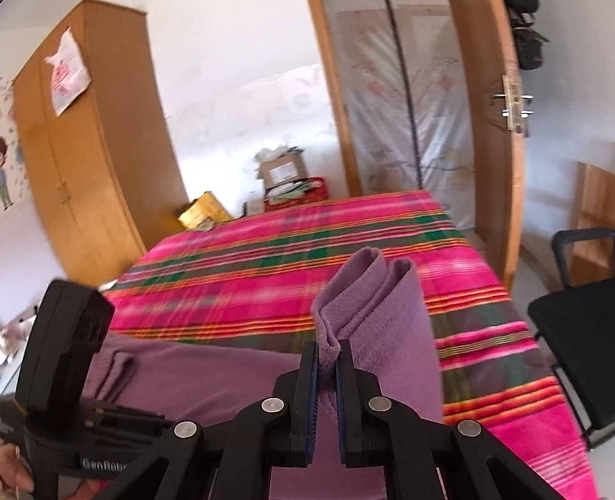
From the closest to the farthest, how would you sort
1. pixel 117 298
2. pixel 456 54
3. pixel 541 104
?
1. pixel 117 298
2. pixel 541 104
3. pixel 456 54

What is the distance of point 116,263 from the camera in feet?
4.038

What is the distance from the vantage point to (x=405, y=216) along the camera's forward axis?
0.529 m

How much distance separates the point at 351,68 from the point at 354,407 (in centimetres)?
179.8

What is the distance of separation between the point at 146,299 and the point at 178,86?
1.426 meters

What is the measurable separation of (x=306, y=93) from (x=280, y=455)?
152.4 centimetres

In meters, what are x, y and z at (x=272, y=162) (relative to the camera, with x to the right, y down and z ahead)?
(-0.181, -0.444, 1.385)

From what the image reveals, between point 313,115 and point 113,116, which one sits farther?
point 313,115

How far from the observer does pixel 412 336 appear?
12.4cm

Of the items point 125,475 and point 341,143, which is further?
point 341,143

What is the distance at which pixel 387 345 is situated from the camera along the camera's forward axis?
12.4cm

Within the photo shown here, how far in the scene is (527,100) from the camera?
1.894 ft

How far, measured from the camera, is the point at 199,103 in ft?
4.528

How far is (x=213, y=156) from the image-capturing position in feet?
4.986

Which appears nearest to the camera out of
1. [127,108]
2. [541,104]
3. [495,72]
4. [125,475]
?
[125,475]

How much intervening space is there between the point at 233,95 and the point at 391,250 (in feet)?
4.481

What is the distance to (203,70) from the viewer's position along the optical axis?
4.217 feet

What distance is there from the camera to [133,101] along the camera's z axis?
1.134 meters

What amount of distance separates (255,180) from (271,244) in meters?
1.098

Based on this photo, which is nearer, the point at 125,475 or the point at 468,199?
the point at 125,475

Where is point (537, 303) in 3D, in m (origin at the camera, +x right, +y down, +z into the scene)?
(0.636, 0.134, 0.588)

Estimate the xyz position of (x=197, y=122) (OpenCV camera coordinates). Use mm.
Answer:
(-642, -738, 1437)

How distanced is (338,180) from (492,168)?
0.831 meters
